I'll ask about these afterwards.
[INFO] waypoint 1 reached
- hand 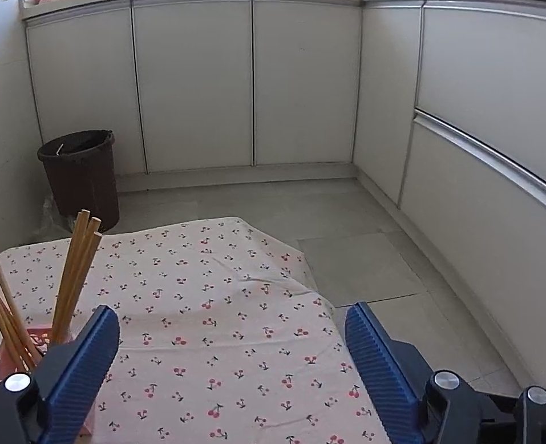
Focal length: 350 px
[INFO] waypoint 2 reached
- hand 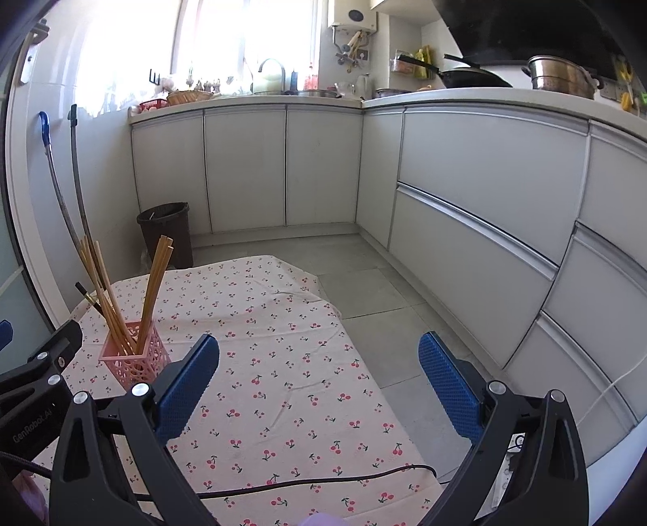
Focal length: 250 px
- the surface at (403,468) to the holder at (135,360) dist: 0.34 metres
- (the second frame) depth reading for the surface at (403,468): 0.21 metres
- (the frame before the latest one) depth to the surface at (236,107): 1.19 metres
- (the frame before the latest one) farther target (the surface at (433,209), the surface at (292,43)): the surface at (292,43)
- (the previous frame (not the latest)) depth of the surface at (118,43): 0.98 metres
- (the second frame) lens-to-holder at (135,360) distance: 0.22 metres
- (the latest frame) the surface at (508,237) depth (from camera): 0.48 metres
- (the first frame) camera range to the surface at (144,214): 1.17 metres
